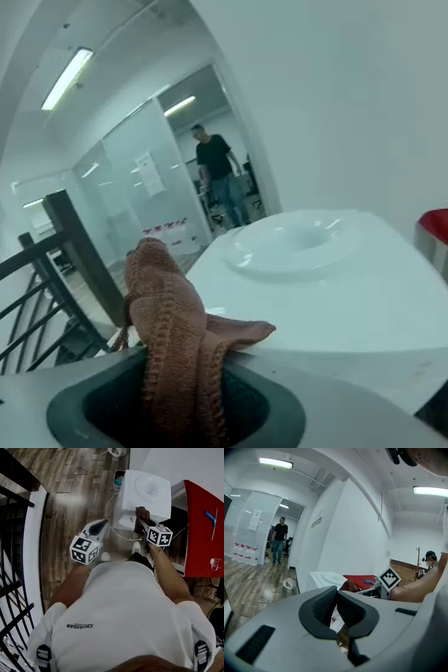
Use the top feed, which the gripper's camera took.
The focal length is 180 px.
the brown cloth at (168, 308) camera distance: 0.08 metres
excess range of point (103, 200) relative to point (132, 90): 0.92 metres
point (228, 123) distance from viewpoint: 5.12 metres
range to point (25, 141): 2.10 metres
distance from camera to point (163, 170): 2.71 metres
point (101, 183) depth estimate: 3.11 metres
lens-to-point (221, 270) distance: 0.24 metres
